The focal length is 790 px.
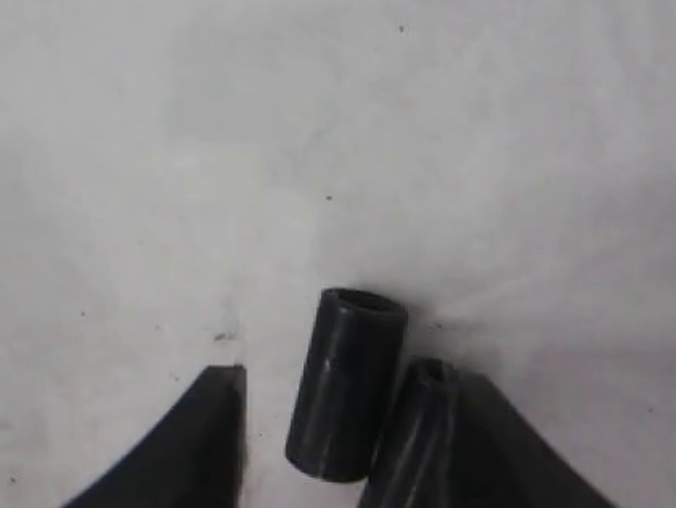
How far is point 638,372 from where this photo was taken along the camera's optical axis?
151 mm

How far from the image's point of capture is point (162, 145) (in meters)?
0.171

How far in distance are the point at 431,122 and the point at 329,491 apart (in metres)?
0.080

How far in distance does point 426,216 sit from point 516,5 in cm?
4.4

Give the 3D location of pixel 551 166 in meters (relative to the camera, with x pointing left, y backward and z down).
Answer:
(-0.041, -0.151, -0.017)

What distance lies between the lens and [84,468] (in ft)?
0.602

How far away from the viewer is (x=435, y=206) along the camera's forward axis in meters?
0.157

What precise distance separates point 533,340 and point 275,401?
0.056 metres

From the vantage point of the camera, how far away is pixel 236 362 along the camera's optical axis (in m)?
0.172

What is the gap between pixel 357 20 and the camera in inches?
6.22

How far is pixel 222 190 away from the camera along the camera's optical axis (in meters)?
0.169

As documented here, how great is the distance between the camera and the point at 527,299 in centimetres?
15.5

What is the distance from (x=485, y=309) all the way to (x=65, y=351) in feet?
0.315

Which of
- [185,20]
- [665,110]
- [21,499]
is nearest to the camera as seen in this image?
[665,110]

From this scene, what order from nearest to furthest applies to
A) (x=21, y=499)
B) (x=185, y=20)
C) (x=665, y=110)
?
(x=665, y=110) → (x=185, y=20) → (x=21, y=499)

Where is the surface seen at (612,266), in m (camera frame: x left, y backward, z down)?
(-0.052, -0.150, 0.002)

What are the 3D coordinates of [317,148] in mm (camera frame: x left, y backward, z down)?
(4, -163, -22)

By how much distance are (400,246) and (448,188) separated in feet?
0.050

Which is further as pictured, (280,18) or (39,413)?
(39,413)

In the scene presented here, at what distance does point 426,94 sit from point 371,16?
1.9 cm

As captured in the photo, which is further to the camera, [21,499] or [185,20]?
[21,499]

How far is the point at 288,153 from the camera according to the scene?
0.539 feet
